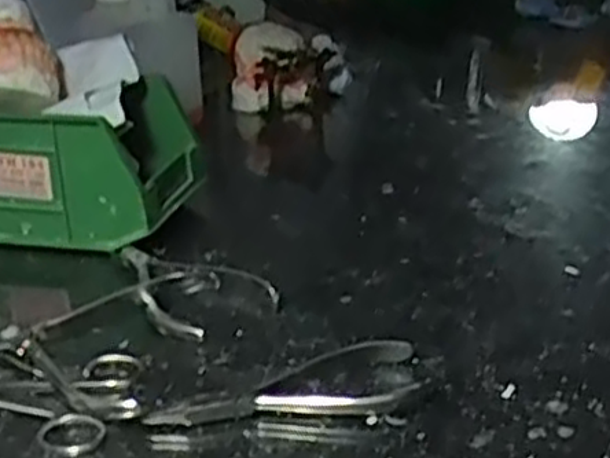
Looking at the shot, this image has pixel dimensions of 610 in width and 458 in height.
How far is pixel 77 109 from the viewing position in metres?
0.564

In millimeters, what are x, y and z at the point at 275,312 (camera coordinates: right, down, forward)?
(-16, 45, 495)

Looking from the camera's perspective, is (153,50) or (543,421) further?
(153,50)

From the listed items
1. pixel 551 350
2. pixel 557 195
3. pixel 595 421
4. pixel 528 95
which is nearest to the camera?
pixel 595 421

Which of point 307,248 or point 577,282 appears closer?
point 577,282

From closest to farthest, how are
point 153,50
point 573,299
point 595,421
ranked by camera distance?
point 595,421 < point 573,299 < point 153,50

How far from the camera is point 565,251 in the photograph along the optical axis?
0.546 meters

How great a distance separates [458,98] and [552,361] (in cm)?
131.5

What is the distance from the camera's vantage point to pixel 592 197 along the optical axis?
61.7cm

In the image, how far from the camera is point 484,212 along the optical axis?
23.88 inches

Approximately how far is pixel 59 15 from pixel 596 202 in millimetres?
598

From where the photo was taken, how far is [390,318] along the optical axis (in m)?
0.481

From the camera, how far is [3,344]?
454mm

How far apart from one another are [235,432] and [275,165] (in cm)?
48.6

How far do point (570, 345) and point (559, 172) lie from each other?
24.7cm

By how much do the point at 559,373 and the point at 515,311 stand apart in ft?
0.230

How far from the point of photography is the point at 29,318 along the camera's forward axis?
616 millimetres

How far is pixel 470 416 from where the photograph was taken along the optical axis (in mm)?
398

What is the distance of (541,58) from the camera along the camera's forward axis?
137.9 cm

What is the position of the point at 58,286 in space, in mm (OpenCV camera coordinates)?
(-158, 37, 592)

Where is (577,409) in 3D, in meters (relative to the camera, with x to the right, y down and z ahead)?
(0.117, 0.077, 0.396)

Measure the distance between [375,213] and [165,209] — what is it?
0.137 metres

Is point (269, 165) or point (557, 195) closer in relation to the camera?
point (557, 195)
